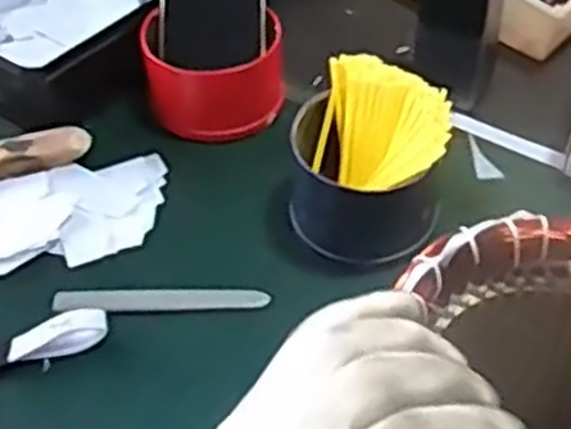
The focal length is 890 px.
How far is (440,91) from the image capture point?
1.862 feet

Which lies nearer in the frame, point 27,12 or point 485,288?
point 485,288

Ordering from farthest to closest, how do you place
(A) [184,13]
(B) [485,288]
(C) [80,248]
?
(A) [184,13] > (C) [80,248] > (B) [485,288]

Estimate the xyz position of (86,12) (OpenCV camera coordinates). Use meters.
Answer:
(-0.156, -0.160, 0.715)

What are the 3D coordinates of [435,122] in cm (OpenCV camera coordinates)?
(9.7, -5.9, 56.6)

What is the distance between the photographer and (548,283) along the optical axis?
0.393 meters

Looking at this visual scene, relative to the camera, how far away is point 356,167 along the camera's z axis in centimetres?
58.6

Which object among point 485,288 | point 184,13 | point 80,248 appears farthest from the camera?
point 184,13

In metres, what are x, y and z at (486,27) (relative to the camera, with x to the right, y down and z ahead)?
(0.151, -0.140, 0.651)

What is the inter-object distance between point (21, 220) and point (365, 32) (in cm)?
33.2

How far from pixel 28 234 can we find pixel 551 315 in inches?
14.10

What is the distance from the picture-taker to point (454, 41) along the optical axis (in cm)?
65.1

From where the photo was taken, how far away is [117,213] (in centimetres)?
62.4

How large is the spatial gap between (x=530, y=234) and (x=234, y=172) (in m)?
0.318

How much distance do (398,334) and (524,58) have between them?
47.8 centimetres

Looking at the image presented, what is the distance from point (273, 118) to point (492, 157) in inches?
6.68

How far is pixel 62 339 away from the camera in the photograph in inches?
21.72

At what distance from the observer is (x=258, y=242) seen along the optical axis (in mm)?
611

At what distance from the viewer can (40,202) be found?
0.622 m

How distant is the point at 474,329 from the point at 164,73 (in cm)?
33.9

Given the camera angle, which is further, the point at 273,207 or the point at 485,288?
the point at 273,207

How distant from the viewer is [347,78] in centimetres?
58.5

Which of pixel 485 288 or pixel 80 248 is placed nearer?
pixel 485 288
